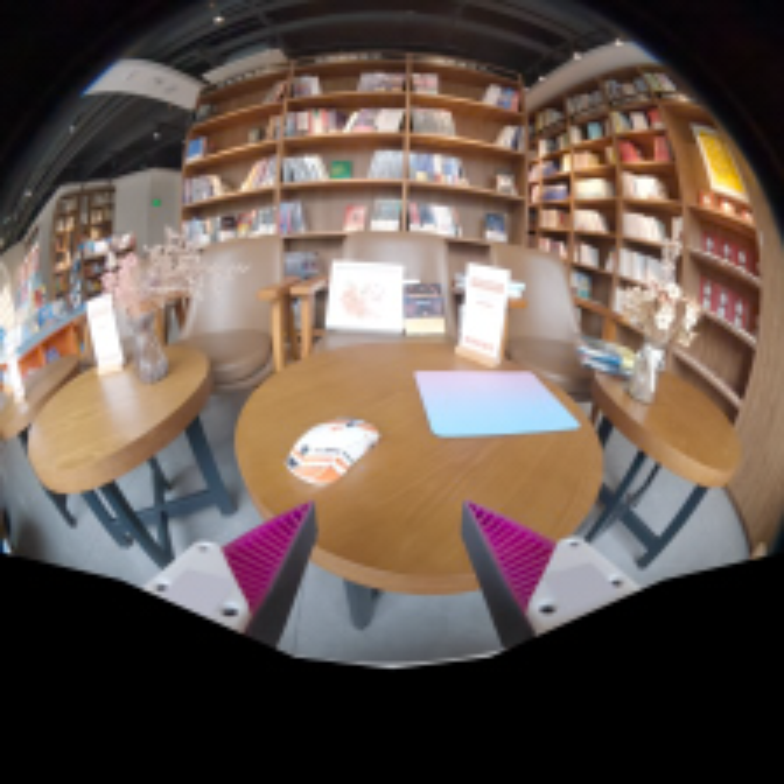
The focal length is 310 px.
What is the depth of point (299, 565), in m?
0.11
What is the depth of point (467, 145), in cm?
152.7
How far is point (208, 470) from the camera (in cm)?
70.9
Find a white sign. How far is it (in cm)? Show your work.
Location: (362, 299)
Edge pixels: (330, 295), (400, 295)
Span in the image = 400 - 330 = 70 px
Actual span: about 26.7 cm
Depth = focal length * actual span / span in the image = 310 * 26.7 / 70 = 118.2 cm
